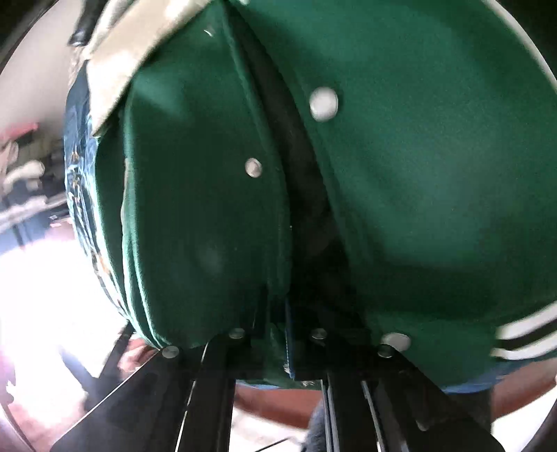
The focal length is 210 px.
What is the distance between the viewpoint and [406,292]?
89 mm

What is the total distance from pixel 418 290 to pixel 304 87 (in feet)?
0.370

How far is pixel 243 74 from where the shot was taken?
0.087 m

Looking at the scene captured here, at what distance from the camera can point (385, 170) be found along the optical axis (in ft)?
0.256

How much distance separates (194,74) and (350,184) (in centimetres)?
10.7

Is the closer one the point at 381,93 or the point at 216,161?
the point at 381,93

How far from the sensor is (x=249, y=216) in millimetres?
107

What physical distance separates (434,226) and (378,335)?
2.68 inches

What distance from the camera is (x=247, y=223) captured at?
0.107 metres

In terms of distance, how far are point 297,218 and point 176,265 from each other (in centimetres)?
7.1

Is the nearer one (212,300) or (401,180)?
(401,180)

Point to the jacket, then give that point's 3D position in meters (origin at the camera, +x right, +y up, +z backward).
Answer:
[418,173], at (0.057, 0.024, -0.070)

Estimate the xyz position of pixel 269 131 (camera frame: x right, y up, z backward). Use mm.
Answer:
(-3, 49, -95)

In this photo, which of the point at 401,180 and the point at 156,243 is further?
the point at 156,243

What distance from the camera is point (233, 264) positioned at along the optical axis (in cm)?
11.1

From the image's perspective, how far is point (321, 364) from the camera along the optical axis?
6.3 centimetres

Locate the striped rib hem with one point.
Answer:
[518,341]

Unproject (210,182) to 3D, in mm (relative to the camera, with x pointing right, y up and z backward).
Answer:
(-34, 26, -105)

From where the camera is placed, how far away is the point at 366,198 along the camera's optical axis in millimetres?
87
